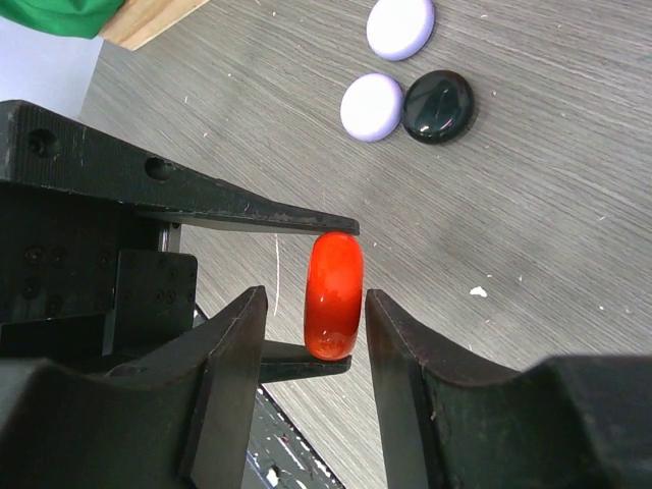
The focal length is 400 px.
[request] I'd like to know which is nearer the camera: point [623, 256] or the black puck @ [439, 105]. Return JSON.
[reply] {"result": "point [623, 256]"}
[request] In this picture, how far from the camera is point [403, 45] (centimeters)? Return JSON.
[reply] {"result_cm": 27.7}
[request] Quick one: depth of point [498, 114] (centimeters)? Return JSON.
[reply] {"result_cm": 25.8}
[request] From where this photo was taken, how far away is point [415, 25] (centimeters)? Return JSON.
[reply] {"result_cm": 27.1}
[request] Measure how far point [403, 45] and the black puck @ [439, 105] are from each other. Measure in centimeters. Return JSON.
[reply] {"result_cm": 5.5}
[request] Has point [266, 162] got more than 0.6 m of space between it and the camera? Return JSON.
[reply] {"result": false}
